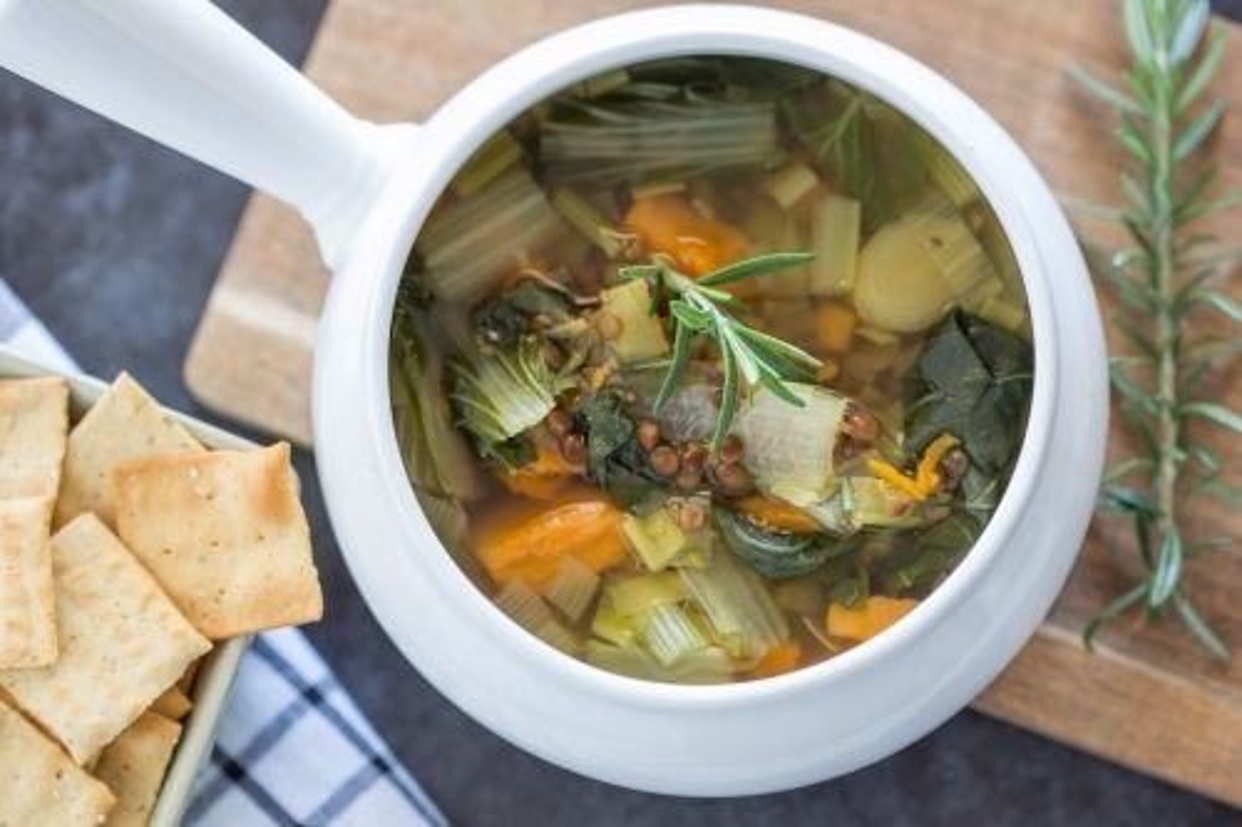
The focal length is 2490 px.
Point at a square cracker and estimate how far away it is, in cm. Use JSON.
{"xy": [222, 537], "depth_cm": 48.2}
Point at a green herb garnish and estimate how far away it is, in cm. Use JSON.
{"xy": [726, 331], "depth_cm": 41.0}
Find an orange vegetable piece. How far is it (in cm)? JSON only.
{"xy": [555, 542], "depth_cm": 43.1}
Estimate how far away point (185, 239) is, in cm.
56.2
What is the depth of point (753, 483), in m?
0.43
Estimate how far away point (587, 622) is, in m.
0.43
